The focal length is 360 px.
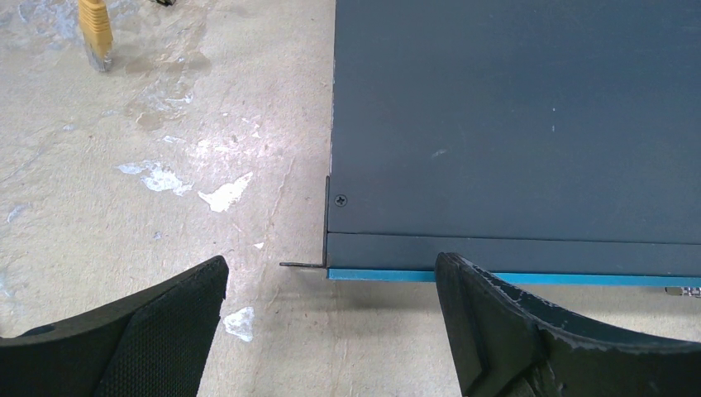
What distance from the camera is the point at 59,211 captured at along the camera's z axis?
189mm

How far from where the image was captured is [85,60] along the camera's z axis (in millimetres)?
208

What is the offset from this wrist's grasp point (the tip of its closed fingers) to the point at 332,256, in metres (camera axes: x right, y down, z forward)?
(-0.003, 0.001, 0.016)

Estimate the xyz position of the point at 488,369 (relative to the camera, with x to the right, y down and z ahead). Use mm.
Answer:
(36, 46, 96)

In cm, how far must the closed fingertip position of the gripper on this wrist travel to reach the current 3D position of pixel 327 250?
1.8

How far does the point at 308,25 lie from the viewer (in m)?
0.225

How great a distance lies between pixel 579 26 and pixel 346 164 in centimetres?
16.2

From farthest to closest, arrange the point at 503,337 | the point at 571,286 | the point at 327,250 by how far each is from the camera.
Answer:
the point at 571,286 > the point at 327,250 > the point at 503,337

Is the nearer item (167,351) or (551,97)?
(167,351)

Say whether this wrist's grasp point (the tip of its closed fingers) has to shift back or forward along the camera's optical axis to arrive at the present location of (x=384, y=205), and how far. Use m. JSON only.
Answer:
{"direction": "forward", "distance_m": 0.024}

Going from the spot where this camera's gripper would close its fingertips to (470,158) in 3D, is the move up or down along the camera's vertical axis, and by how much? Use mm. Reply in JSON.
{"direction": "up", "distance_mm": 46}

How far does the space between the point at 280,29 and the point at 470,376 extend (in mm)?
215

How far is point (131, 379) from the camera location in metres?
0.079

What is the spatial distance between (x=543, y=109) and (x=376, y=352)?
15.9 cm

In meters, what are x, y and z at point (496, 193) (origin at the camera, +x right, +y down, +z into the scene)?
(0.070, -0.004, 0.177)

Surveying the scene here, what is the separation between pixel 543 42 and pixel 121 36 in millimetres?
250

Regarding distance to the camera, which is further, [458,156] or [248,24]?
[248,24]

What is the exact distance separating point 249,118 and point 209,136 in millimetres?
25

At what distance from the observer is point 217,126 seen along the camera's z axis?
0.206 meters

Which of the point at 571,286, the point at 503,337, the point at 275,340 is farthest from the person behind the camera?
the point at 571,286

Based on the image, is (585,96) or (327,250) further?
(585,96)

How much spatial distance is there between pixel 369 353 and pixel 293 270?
0.060 m

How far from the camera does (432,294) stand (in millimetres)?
197

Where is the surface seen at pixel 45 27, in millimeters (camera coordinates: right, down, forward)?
(-186, -104, 210)

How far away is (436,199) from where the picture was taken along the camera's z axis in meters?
0.175

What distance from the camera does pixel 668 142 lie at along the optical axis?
19.1 cm

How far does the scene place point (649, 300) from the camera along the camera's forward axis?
0.207 meters
